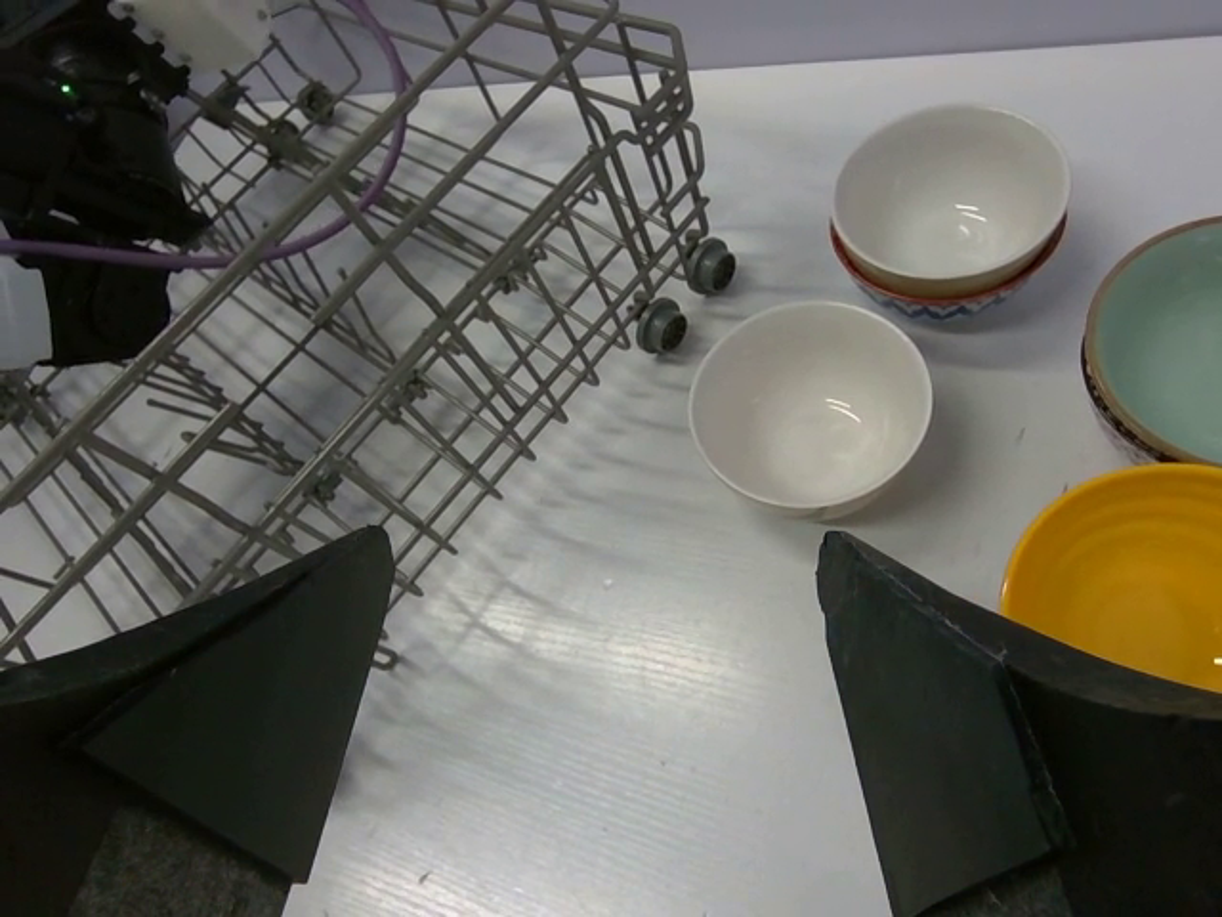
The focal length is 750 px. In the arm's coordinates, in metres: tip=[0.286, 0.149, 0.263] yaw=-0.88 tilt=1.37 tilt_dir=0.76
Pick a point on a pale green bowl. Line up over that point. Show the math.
Pale green bowl: at (1156, 310)
Going straight down, the gripper lands at: (781, 726)
Gap right in the picture ≈ 0.193 m
Gap up in the picture ≈ 0.164 m
Picture right, in the arm's axes = (cos(yaw), sin(yaw)) = (cos(-0.88), sin(-0.88)) = (0.637, -0.771)
Picture up, in the arm's axes = (-sin(yaw), cos(yaw)) = (0.771, 0.637)
Move = gap right × picture right + gap up × picture up = 0.193 × (0.637, -0.771) + 0.164 × (0.771, 0.637) = (0.249, -0.044) m
New position = tip + move = (0.286, 0.149) + (0.249, -0.044) = (0.535, 0.105) m
Distance to move = √(0.249² + (-0.044)²) = 0.253 m
Lined up already (within 0.02 m)? 0.253 ≥ 0.02, so no
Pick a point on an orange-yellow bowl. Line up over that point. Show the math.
Orange-yellow bowl: at (1114, 574)
Going straight down, the gripper lands at: (781, 726)
Gap right in the picture ≈ 0.146 m
Gap up in the picture ≈ 0.046 m
Picture right, in the arm's axes = (cos(yaw), sin(yaw)) = (cos(-0.88), sin(-0.88)) = (0.637, -0.771)
Picture up, in the arm's axes = (-sin(yaw), cos(yaw)) = (0.771, 0.637)
Move = gap right × picture right + gap up × picture up = 0.146 × (0.637, -0.771) + 0.046 × (0.771, 0.637) = (0.128, -0.083) m
New position = tip + move = (0.286, 0.149) + (0.128, -0.083) = (0.414, 0.066) m
Distance to move = √(0.128² + (-0.083)²) = 0.153 m
Lined up already (within 0.02 m)? 0.153 ≥ 0.02, so no
